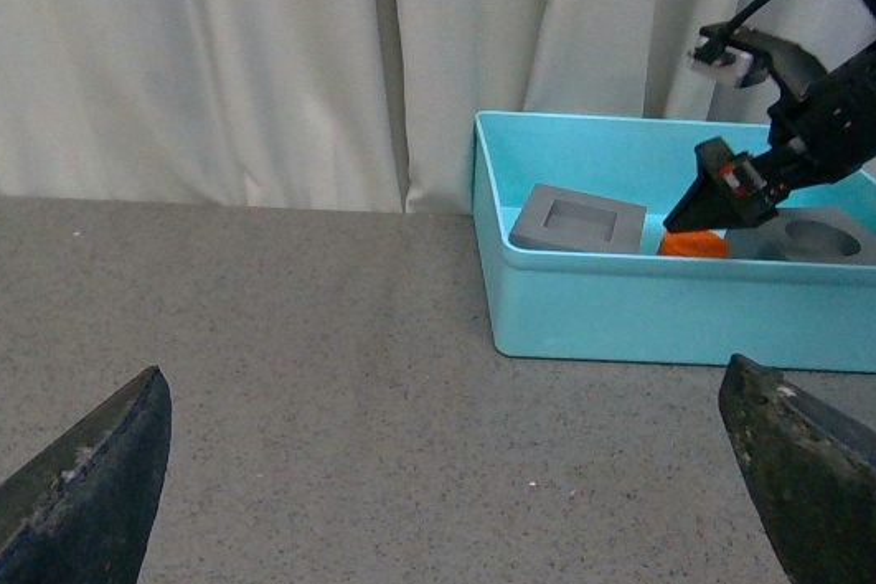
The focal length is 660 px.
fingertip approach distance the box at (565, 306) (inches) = 11.7
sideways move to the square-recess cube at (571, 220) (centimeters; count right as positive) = 14.5
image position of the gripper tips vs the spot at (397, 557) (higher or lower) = higher
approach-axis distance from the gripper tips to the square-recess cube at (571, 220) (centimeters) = 38.5
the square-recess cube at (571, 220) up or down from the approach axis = down
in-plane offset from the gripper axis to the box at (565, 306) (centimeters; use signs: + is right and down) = 12.1, 18.5
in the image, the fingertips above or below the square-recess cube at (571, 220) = below
